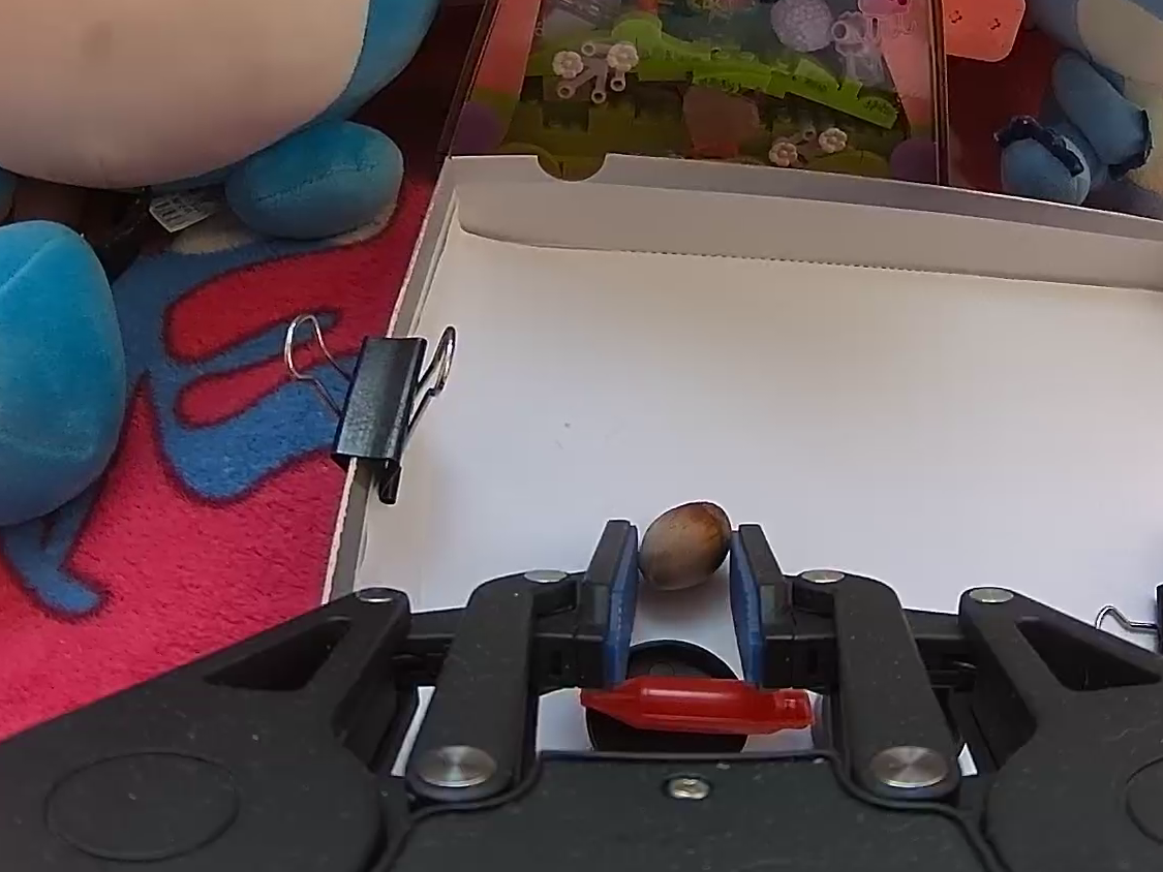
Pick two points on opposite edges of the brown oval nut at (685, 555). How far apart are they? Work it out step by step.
Real span ≈ 1.9 cm
Edges: (685, 503), (685, 588)
Span in pixels = 588 - 503 = 85 px
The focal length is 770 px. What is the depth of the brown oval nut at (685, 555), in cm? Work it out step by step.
Depth = focal length * real span / span in pixels = 770 * 1.9 / 85 = 17.2 cm
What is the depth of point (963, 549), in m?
0.191
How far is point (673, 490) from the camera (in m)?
0.192
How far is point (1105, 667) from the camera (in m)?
0.076
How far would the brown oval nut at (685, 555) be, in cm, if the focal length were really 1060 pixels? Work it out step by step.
Depth = focal length * real span / span in pixels = 1060 * 1.9 / 85 = 23.7 cm
